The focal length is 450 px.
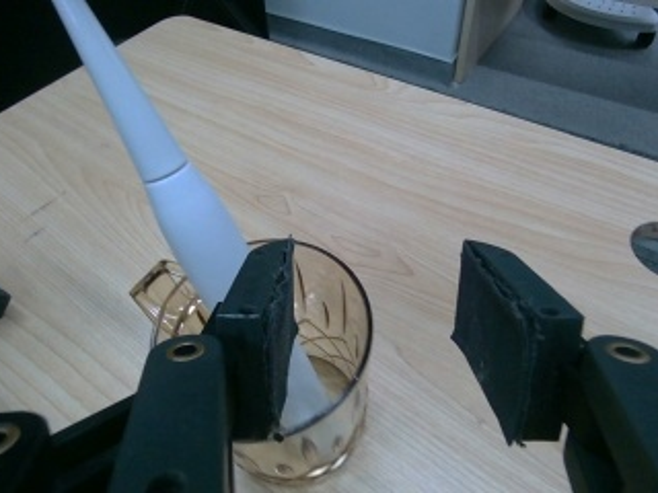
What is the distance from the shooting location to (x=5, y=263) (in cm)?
30.7

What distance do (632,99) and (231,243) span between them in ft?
5.097

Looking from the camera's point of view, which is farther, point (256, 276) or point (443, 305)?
point (443, 305)

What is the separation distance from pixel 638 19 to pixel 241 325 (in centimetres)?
182.0

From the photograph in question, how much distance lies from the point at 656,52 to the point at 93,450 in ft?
6.218

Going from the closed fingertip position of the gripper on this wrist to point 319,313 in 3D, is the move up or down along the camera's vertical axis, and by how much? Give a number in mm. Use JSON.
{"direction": "down", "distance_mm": 23}

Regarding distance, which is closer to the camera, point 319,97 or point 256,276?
point 256,276

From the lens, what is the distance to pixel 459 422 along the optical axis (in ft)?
0.739

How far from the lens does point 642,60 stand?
141.8 centimetres

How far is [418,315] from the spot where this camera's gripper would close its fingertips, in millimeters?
161

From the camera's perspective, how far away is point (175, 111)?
404 mm

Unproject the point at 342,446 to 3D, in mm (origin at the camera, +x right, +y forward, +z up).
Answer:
(6, 187, -84)

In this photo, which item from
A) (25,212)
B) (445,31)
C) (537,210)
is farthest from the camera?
(445,31)

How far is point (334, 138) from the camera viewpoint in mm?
369

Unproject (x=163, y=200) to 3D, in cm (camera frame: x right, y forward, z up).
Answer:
(-5.0, 13.5, 1.4)

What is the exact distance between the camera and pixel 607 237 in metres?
0.290

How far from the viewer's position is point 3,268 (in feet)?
0.998

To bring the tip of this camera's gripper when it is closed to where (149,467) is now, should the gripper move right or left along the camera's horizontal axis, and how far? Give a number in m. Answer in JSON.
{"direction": "left", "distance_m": 0.031}

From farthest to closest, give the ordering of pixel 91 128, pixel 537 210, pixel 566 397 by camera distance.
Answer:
pixel 91 128 → pixel 537 210 → pixel 566 397

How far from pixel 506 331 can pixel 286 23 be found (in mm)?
1742

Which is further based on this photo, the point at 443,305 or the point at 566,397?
the point at 443,305

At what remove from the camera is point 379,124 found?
0.377 m

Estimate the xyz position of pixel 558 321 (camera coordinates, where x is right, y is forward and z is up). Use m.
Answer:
(0.036, 0.069, -0.012)

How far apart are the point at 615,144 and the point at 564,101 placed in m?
0.212

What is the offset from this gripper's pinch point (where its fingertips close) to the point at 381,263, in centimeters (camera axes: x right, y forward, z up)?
(2.3, 17.6, -0.3)

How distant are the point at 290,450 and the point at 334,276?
6.5 centimetres

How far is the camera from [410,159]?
0.348 meters
